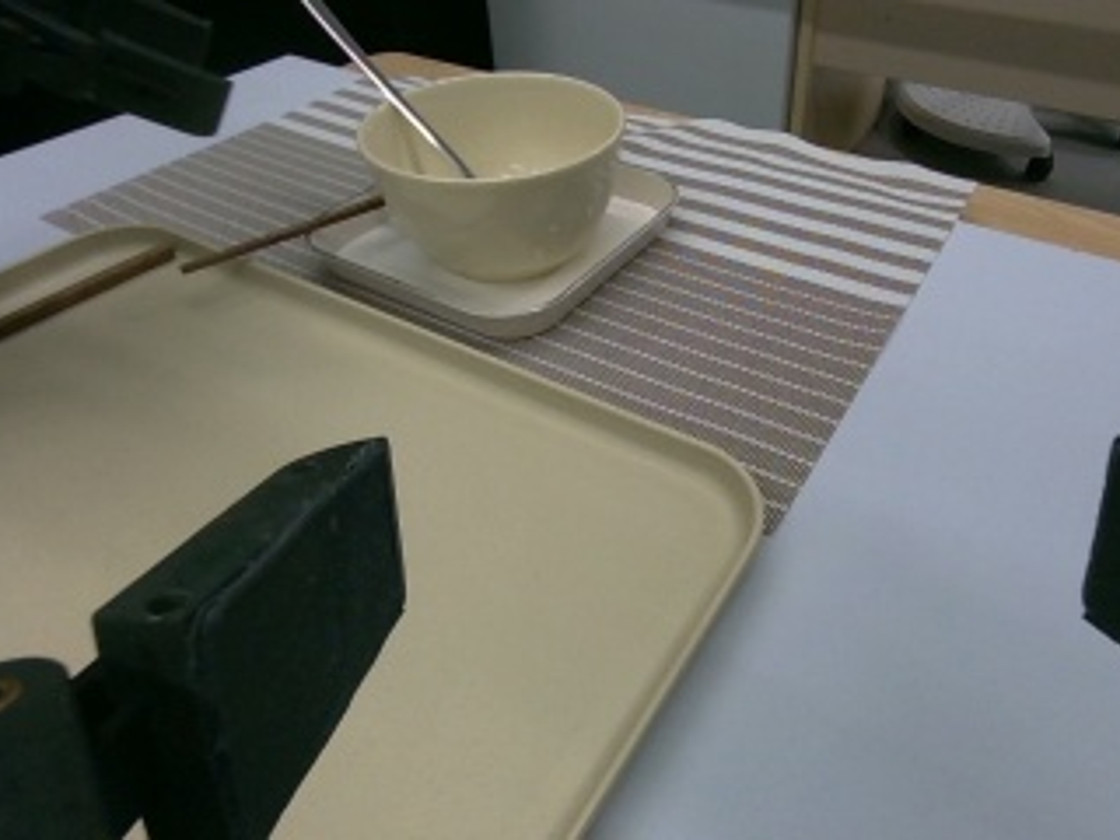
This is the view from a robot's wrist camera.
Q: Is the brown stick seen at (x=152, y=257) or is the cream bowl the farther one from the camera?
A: The brown stick
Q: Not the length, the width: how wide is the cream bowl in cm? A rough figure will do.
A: About 10 cm
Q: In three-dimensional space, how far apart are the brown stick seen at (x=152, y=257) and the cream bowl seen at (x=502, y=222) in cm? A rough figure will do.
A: About 19 cm
